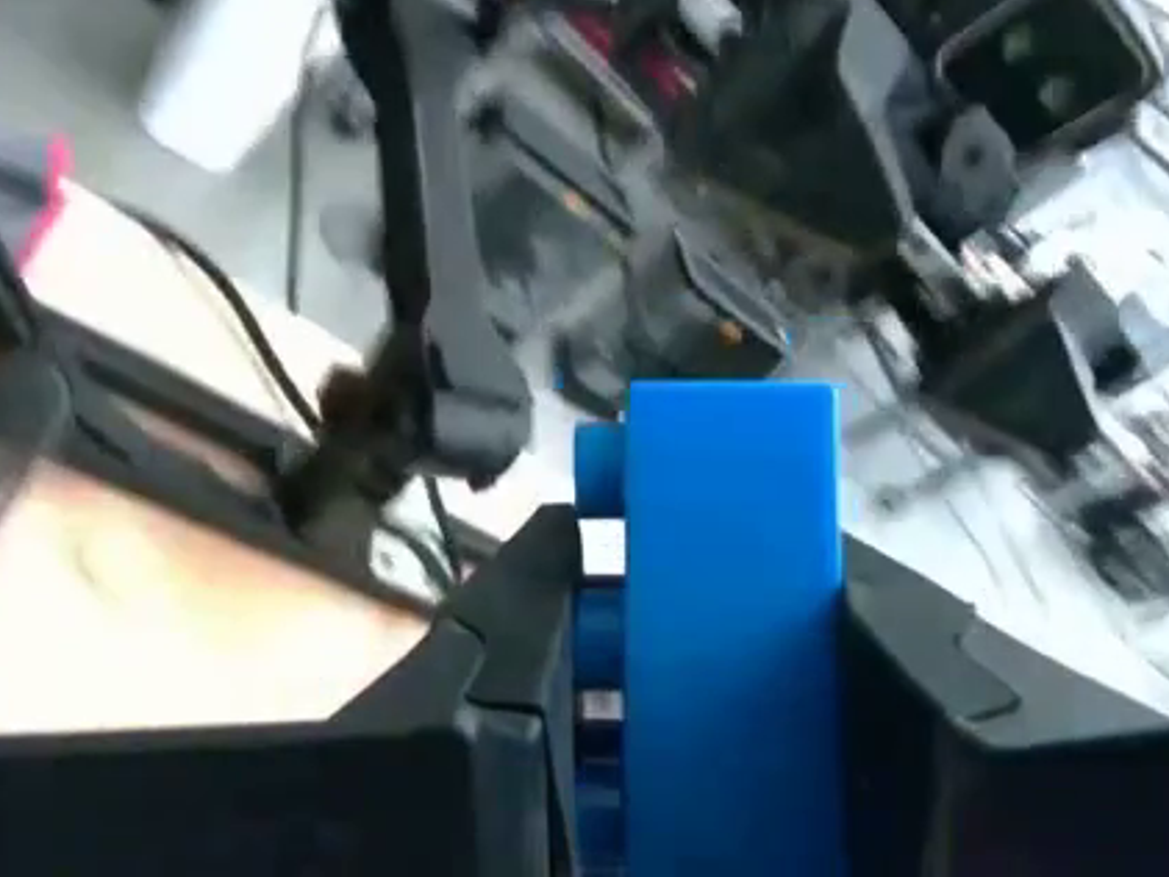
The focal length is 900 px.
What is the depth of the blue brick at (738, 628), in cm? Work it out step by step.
True size ≈ 1.8 cm
Edges: (626, 631), (835, 627)
Apparent size = √((835 - 626)² + (631 - 627)²) = 209 px
Distance = focal length × true size / apparent size = 900 × 1.8 / 209 = 7.8 cm
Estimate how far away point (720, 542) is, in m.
0.081
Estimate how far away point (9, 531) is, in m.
0.392
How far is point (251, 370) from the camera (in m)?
0.554
